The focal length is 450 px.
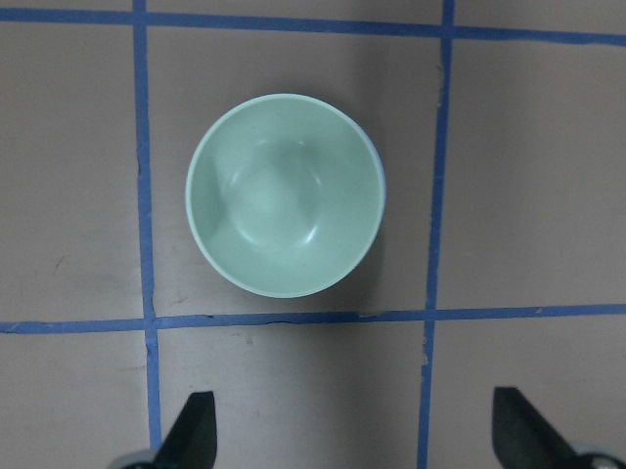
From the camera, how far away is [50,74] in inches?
14.08

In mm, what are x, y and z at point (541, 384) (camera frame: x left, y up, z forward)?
(-215, -145, 434)

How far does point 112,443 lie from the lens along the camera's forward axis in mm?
405

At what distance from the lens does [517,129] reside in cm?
39.7

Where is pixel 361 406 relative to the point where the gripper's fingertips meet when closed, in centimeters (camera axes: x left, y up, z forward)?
(-2.9, -10.3, 26.0)

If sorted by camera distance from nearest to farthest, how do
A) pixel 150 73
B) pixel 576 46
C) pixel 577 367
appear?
pixel 150 73 → pixel 576 46 → pixel 577 367

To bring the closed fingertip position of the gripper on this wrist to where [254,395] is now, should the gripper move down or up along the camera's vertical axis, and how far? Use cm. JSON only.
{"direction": "down", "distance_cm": 8.8}

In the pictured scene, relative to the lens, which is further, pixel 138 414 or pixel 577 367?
pixel 577 367

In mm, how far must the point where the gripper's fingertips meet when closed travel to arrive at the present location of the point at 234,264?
213

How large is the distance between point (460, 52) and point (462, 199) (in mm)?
125

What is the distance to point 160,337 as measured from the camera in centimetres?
39.5

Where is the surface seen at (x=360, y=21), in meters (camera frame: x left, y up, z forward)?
(-0.035, 0.175, 0.372)

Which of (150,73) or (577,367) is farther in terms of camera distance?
(577,367)

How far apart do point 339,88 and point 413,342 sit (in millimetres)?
236

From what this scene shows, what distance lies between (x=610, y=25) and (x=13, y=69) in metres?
0.499

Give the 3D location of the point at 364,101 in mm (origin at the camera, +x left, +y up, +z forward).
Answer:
(-40, 112, 382)

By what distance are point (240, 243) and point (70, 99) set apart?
17.7 cm

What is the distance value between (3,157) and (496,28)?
0.421 meters

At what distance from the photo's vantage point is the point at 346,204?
0.370m

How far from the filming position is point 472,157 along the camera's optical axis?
39.7 centimetres

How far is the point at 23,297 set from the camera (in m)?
0.381

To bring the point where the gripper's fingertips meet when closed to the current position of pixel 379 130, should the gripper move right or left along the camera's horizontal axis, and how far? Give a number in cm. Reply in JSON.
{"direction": "right", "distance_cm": 4.1}

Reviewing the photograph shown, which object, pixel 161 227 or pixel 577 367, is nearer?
pixel 161 227

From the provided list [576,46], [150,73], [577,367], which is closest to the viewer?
[150,73]

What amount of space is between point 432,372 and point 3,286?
0.384m

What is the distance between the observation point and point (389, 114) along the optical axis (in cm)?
38.6

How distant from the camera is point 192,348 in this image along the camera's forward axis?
39.9 centimetres
